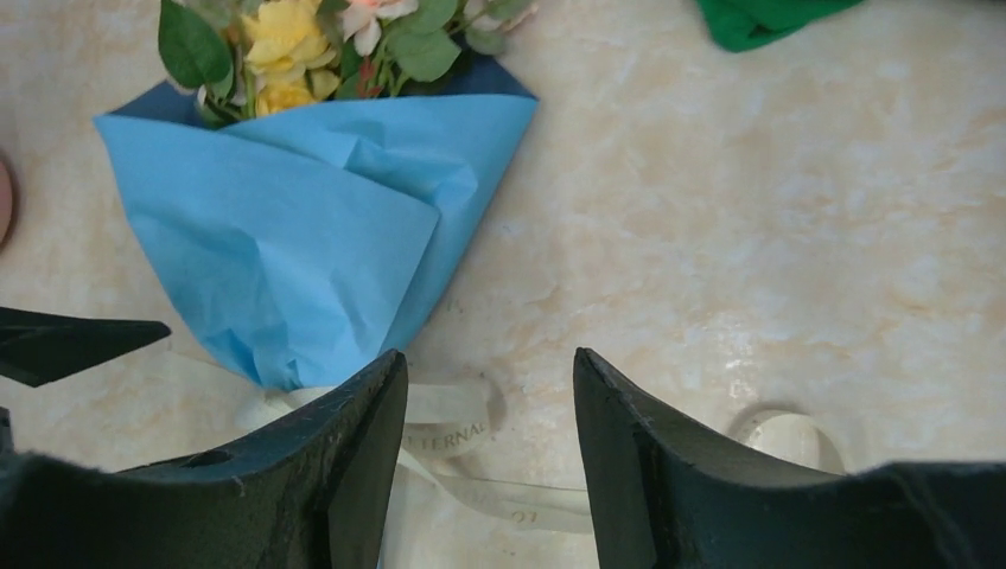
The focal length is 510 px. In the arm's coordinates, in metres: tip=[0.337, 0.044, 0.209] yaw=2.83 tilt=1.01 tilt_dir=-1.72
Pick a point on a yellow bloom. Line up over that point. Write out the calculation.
Yellow bloom: at (291, 50)
Spot straight below the gripper: (568, 353)
Offset right in the image ≈ -0.155 m
Offset up in the image ≈ 0.182 m
Image right, in the arm's axes = (cos(yaw), sin(yaw)) = (cos(2.83), sin(2.83)) = (-0.952, 0.307)
Image up, in the arm's axes = (-sin(yaw), cos(yaw)) = (-0.307, -0.952)
Move = offset right * image right + offset up * image up = -0.155 * (-0.952, 0.307) + 0.182 * (-0.307, -0.952) = (0.092, -0.221) m
Target = tip + move = (0.337, 0.044) + (0.092, -0.221) = (0.429, -0.177) m
Length of the move = sqrt(0.092^2 + (-0.221)^2) = 0.239 m
Lined up already (within 0.02 m)? 0.239 >= 0.02, so no
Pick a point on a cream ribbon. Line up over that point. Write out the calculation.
Cream ribbon: at (445, 433)
Spot straight below the gripper: (568, 353)
Offset right in the image ≈ -0.074 m
Offset up in the image ≈ -0.050 m
Image right, in the arm's axes = (cos(yaw), sin(yaw)) = (cos(2.83), sin(2.83)) = (-0.952, 0.307)
Image up, in the arm's axes = (-sin(yaw), cos(yaw)) = (-0.307, -0.952)
Move = offset right * image right + offset up * image up = -0.074 * (-0.952, 0.307) + (-0.050) * (-0.307, -0.952) = (0.086, 0.025) m
Target = tip + move = (0.337, 0.044) + (0.086, 0.025) = (0.423, 0.069) m
Length of the move = sqrt(0.086^2 + 0.025^2) = 0.090 m
Lined up already (within 0.02 m)? 0.090 >= 0.02, so no
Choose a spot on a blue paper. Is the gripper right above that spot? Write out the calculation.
Blue paper: at (305, 212)
Spot straight below the gripper: (568, 353)
Offset right in the image ≈ -0.138 m
Offset up in the image ≈ 0.079 m
Image right, in the arm's axes = (cos(yaw), sin(yaw)) = (cos(2.83), sin(2.83)) = (-0.952, 0.307)
Image up, in the arm's axes = (-sin(yaw), cos(yaw)) = (-0.307, -0.952)
Move = offset right * image right + offset up * image up = -0.138 * (-0.952, 0.307) + 0.079 * (-0.307, -0.952) = (0.107, -0.118) m
Target = tip + move = (0.337, 0.044) + (0.107, -0.118) = (0.444, -0.074) m
Length of the move = sqrt(0.107^2 + (-0.118)^2) = 0.159 m
Lined up (within 0.02 m)? 0.159 >= 0.02, so no
